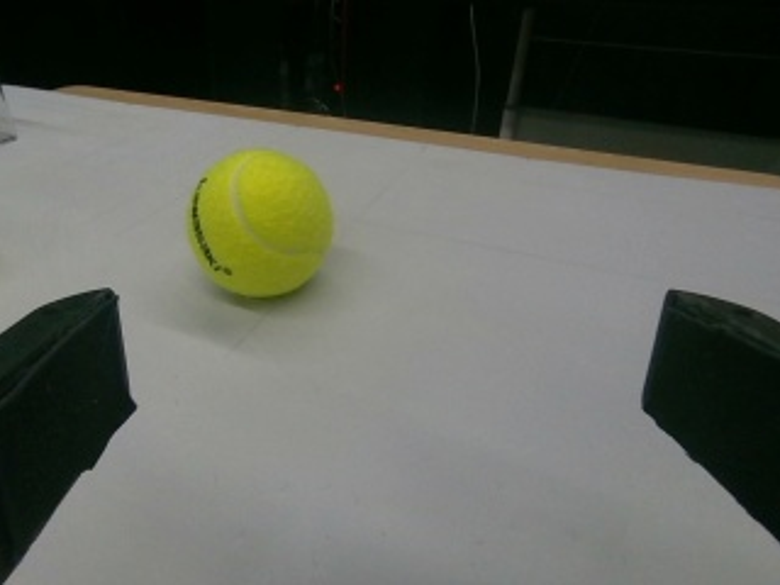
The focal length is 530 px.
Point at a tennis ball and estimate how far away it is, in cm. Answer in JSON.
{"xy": [259, 218], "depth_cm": 21.2}
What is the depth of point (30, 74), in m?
1.150
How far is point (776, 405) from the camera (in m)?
0.065
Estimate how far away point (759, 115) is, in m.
1.281
